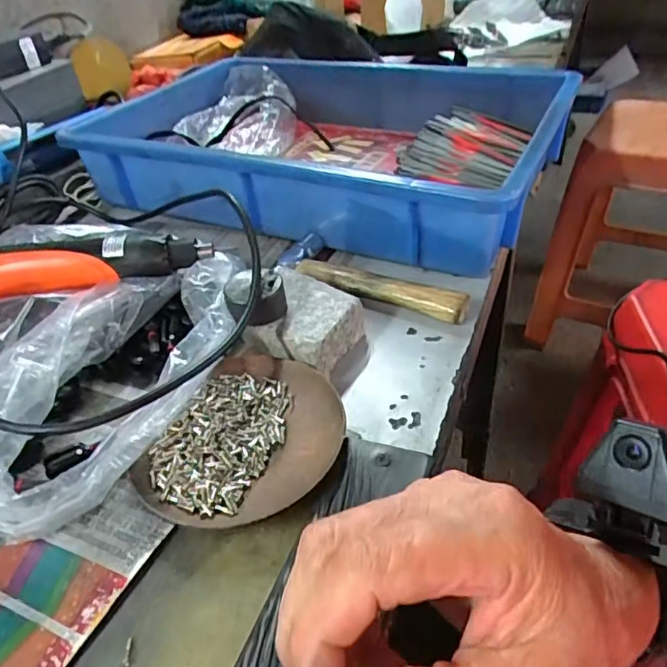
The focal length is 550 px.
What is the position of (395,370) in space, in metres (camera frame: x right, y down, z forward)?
(0.039, 0.024, 0.355)

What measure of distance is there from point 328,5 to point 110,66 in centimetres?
62.9

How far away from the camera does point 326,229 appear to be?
458 millimetres

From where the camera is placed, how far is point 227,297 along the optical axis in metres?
0.35

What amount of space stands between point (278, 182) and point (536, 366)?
3.452ft

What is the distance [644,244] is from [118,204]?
1.38 m

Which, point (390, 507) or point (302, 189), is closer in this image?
point (390, 507)

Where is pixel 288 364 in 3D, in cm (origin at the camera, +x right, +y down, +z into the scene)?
(-2.7, 1.9, 33.8)

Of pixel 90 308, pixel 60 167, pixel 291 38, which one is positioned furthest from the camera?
pixel 291 38

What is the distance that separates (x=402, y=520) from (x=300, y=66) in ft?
2.16

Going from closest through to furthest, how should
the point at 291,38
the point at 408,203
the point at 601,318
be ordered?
the point at 408,203
the point at 291,38
the point at 601,318

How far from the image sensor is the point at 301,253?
0.44 metres

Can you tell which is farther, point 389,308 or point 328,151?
point 328,151

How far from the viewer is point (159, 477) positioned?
285 millimetres

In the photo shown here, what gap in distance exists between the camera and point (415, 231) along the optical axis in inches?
16.34

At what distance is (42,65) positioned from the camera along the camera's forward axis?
644mm

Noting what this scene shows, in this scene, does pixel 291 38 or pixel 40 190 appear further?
pixel 291 38

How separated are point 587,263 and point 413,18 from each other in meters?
0.96

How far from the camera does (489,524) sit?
0.15m

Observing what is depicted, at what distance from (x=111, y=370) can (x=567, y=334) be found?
1.20 m

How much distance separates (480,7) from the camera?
3.440ft

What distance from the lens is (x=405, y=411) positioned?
32.6cm

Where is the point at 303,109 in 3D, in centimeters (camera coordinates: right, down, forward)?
(-3.9, -29.2, 72.4)
